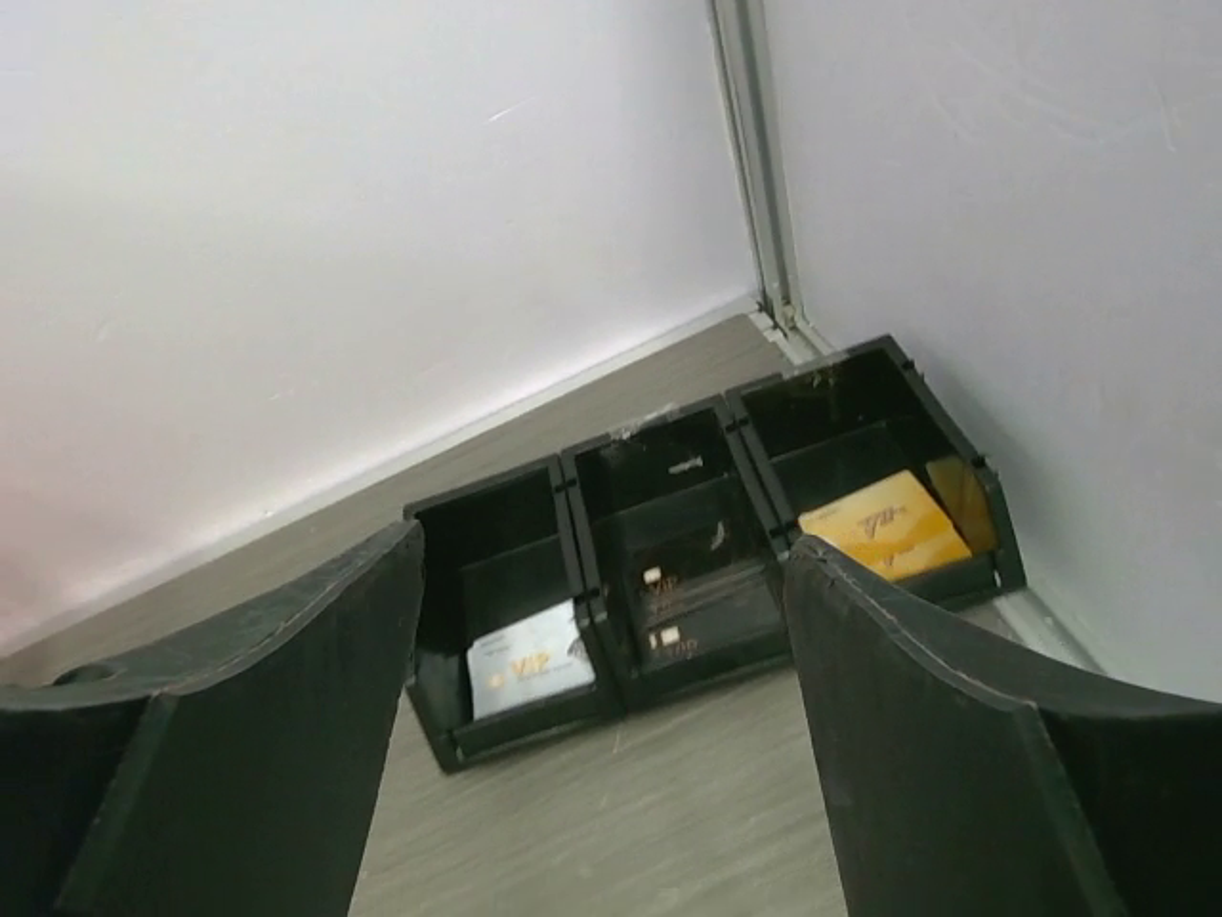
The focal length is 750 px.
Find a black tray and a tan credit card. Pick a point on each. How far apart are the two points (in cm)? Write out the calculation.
Black tray: at (499, 533), depth ≈ 55.3 cm
Tan credit card: at (888, 526), depth ≈ 48.9 cm
Difference in the image plane ≈ 26.5 cm
Depth difference = 55.3 - 48.9 = 6.4 cm
Straight-line distance = √(difference in the image plane² + depth difference²) = √(26.5² + 6.4²) = 27.3 cm
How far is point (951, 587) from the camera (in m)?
0.426
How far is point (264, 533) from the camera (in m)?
0.681
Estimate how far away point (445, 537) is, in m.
0.543
